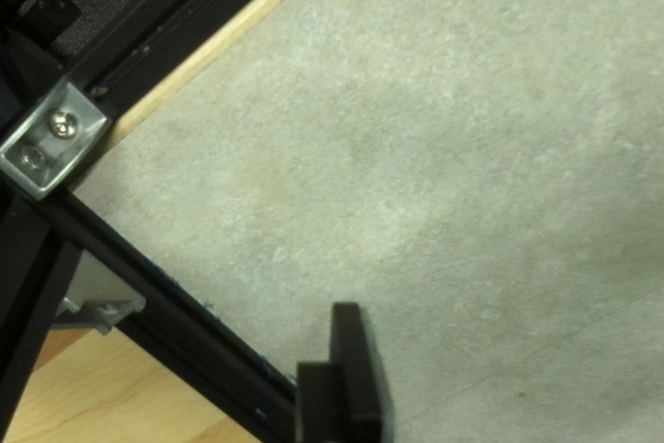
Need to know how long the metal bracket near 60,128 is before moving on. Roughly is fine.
3 cm

